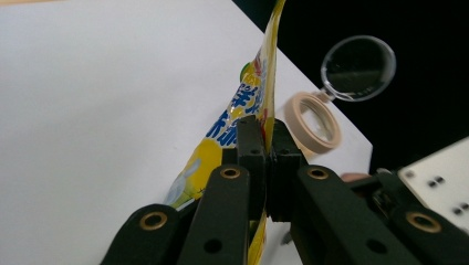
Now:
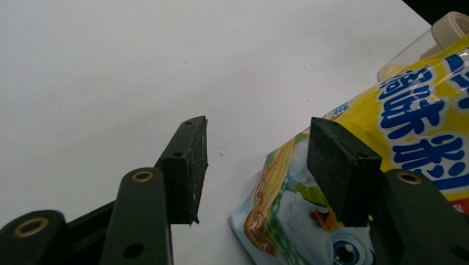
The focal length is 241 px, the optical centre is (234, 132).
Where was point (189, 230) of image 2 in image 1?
out of view
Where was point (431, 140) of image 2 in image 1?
moved
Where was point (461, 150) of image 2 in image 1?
moved
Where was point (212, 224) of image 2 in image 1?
out of view
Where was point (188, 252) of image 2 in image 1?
out of view
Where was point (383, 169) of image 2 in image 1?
on the gripper
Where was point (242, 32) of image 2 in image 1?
[84, 122]
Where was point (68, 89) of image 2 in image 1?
out of view
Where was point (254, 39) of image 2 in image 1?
[101, 128]
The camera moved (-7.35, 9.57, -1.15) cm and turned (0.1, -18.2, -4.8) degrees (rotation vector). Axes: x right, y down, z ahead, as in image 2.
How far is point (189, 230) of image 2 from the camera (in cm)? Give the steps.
Match in image 1: out of view, so can't triangulate
Depth ≈ 15.7 cm
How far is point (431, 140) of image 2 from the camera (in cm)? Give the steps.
Match in image 1: it moved, so can't triangulate
Depth ≈ 8.7 cm
